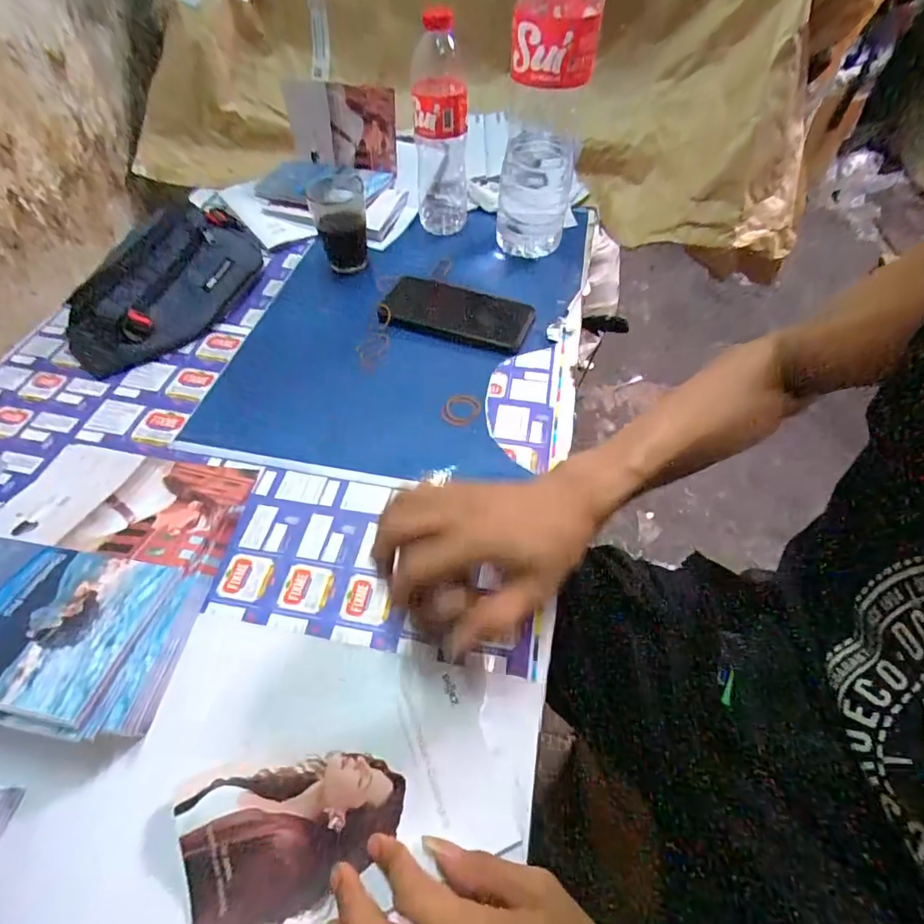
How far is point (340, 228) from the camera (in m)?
0.561
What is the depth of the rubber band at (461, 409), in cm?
47.5
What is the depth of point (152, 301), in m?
0.514
